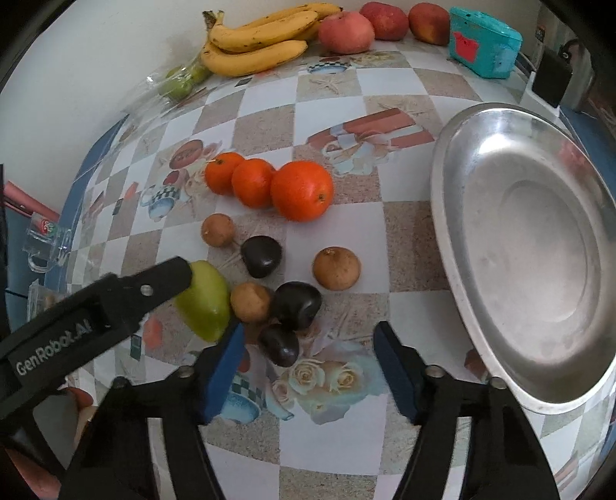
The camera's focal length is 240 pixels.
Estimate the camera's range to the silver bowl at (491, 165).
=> 13.2 cm.
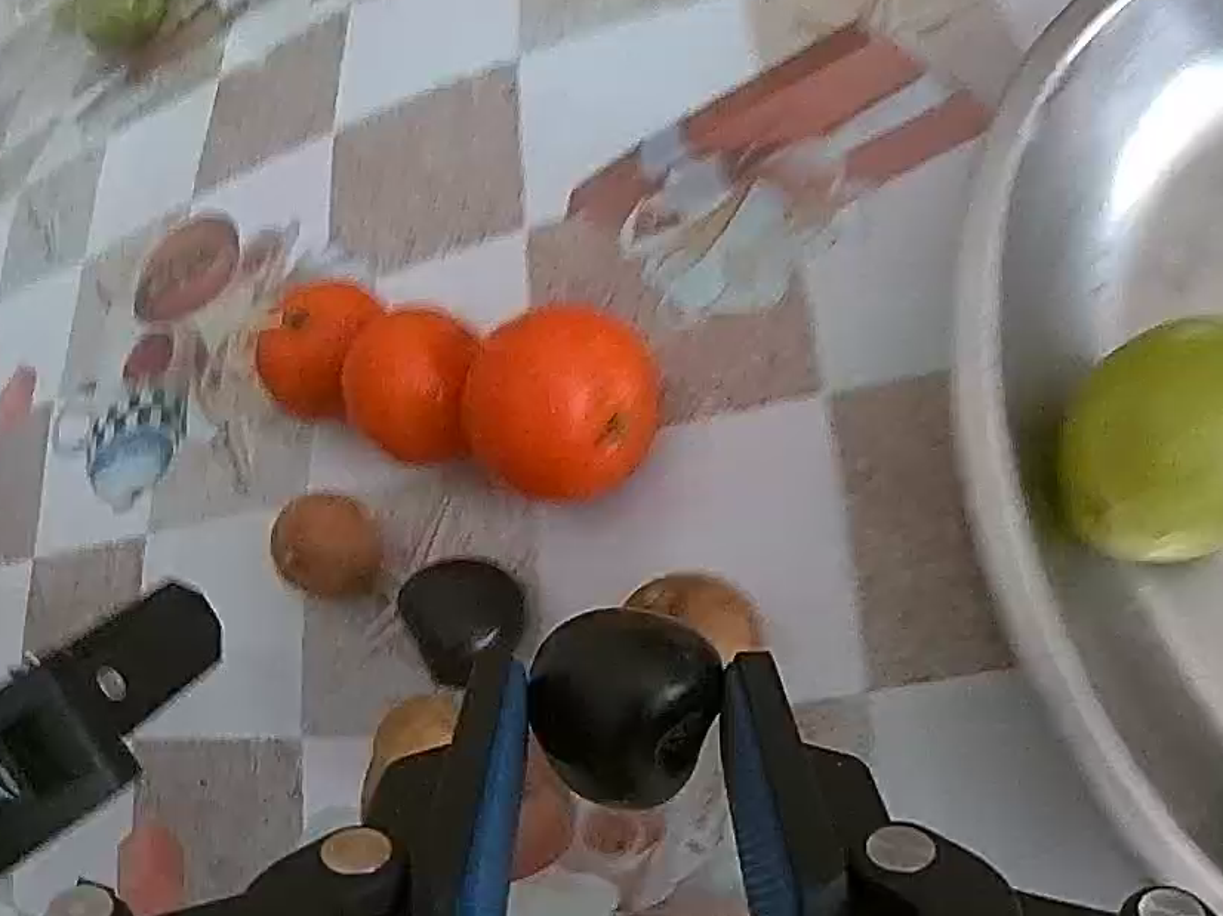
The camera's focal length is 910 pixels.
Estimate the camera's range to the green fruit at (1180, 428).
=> 12.3 cm.
